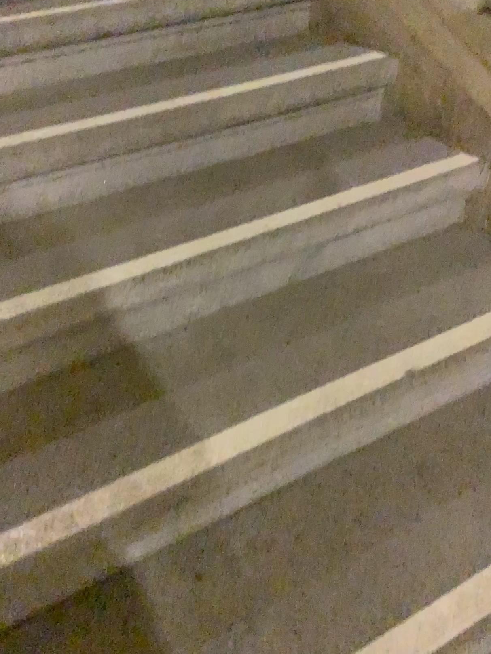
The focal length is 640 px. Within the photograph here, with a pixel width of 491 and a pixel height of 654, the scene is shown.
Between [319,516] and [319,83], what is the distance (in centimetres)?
94

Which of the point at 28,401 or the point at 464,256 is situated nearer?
the point at 28,401

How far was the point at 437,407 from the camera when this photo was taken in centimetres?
124

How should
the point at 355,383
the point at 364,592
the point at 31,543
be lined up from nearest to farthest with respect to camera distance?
the point at 31,543
the point at 364,592
the point at 355,383

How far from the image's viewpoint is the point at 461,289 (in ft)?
4.17

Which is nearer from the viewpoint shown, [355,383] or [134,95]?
[355,383]

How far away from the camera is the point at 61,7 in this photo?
1.43 metres

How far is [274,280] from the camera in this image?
4.23 feet

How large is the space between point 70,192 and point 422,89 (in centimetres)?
81

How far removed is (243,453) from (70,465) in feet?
0.85

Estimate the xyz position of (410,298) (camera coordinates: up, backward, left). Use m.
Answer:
(0.06, -1.26, -0.32)

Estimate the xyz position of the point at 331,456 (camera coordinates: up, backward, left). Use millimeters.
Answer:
(-213, -1075, -142)

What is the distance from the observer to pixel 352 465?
115 centimetres

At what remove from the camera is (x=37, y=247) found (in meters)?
1.21

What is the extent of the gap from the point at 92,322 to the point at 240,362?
0.27 metres

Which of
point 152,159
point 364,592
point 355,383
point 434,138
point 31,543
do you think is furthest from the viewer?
point 434,138

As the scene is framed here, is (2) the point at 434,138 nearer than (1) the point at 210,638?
No

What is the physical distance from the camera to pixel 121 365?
1.15 metres

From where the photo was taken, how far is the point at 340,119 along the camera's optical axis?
1.50 m

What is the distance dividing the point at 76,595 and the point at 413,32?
1306mm

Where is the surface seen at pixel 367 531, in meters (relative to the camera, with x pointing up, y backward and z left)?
(-0.32, -1.04, -0.19)

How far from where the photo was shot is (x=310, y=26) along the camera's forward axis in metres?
1.72

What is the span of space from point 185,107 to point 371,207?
0.44m
